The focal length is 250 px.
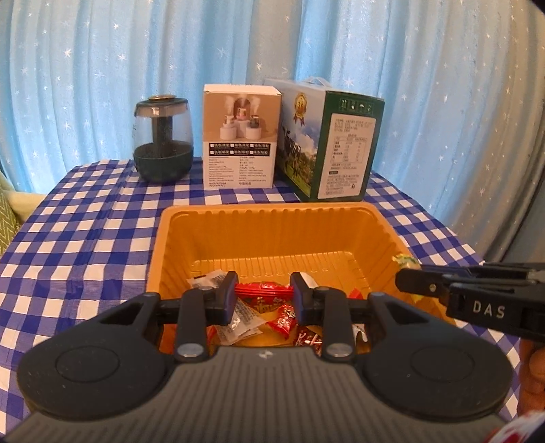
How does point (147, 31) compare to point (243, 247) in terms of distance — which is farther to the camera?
point (147, 31)

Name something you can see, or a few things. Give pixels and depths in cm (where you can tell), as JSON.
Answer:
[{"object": "red snack packet", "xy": [263, 291]}, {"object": "orange tray", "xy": [272, 213], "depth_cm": 30.2}]

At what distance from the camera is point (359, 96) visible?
1.164 feet

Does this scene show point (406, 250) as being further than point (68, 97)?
No

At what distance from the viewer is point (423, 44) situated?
0.537 m

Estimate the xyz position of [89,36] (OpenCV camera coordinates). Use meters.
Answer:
(-0.565, -0.574, 0.508)

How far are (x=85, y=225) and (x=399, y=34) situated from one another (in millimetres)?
939

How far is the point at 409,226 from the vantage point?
42.1cm

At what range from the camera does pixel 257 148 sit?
449mm

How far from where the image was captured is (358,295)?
0.263 meters

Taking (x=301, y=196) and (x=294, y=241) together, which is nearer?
(x=294, y=241)

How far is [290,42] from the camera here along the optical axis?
0.524 metres

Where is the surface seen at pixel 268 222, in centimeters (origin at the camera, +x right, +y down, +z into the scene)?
(0.4, 0.8, 30.5)

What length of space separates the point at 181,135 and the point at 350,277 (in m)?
0.393

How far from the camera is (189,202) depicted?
429 mm

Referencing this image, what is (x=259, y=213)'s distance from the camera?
299 mm

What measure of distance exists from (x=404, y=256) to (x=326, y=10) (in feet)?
2.334

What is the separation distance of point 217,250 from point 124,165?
39.8cm
